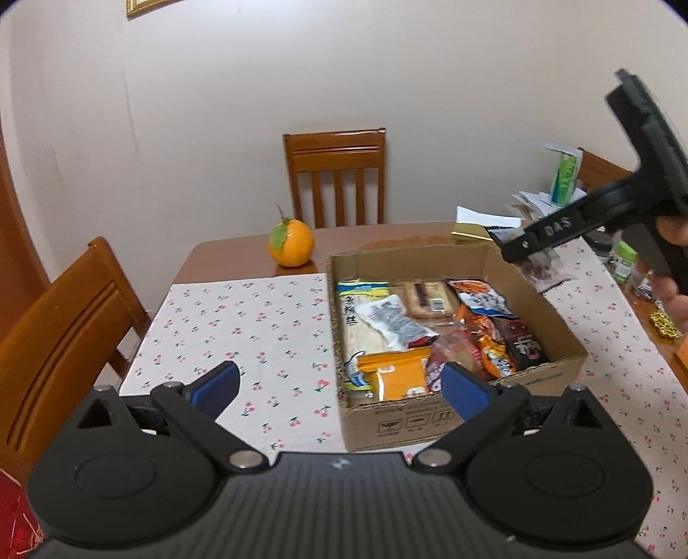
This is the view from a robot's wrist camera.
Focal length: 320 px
**Question:** Would the packet at (544, 269) be on the right or left hand side of a person looking over the camera's shoulder?
**Answer:** Right.

**Question:** Sorting the orange at (290, 242) and the packet at (544, 269) by pixel x in ascending order, which comes first, the orange at (290, 242) or the packet at (544, 269)?
**Answer:** The orange.

